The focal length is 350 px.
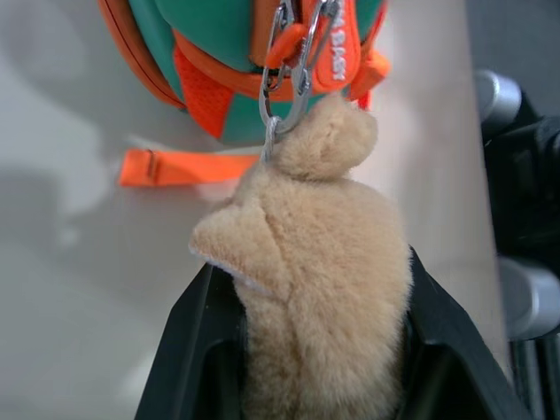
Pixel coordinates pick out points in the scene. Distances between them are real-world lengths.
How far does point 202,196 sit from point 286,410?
0.455 ft

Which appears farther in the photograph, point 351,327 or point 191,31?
point 191,31

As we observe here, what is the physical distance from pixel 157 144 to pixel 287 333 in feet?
0.518

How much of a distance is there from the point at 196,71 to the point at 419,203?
0.156m

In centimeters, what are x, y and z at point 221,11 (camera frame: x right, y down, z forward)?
(-1.6, -5.5, 9.6)

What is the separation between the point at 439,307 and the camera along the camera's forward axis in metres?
0.065

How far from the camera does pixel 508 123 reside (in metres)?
0.406

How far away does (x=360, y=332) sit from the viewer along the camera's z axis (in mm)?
60

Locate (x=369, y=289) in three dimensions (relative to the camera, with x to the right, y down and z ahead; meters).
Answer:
(0.016, 0.014, 0.063)

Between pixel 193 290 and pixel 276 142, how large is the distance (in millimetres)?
36

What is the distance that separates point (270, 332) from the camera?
0.062 metres

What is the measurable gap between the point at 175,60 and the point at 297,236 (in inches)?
3.80

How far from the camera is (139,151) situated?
18.4 cm

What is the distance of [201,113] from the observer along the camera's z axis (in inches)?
5.73

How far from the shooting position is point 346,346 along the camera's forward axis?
5.9 cm

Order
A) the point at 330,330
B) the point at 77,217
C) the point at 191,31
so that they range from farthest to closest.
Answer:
the point at 77,217 → the point at 191,31 → the point at 330,330

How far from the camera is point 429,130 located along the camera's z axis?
0.235 meters

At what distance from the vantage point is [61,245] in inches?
6.84

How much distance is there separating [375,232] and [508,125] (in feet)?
1.418

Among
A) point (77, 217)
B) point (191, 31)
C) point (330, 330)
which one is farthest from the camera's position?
point (77, 217)

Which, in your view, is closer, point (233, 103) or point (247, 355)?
point (247, 355)

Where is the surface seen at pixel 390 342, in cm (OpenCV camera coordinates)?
(1.9, 2.3, 6.1)
